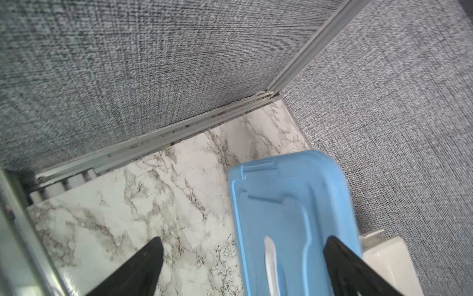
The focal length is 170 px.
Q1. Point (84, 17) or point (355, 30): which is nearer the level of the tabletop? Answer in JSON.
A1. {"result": "point (84, 17)"}

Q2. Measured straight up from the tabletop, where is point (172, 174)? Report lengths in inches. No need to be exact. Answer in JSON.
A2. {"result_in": 0}

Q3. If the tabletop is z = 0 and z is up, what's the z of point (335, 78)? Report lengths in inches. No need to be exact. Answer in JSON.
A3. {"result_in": 7}

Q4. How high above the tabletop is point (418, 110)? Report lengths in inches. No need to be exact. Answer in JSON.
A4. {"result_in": 12}

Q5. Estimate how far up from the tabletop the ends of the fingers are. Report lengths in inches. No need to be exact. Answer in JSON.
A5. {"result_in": 12}

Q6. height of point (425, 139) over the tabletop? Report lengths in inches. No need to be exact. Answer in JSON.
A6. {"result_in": 11}

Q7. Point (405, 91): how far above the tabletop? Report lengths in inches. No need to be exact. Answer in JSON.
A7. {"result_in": 12}

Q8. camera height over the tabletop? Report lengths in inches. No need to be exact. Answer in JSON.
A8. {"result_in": 16}

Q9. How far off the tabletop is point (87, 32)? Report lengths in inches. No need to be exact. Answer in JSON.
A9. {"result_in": 9}

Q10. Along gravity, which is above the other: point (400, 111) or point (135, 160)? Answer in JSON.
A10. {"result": "point (400, 111)"}

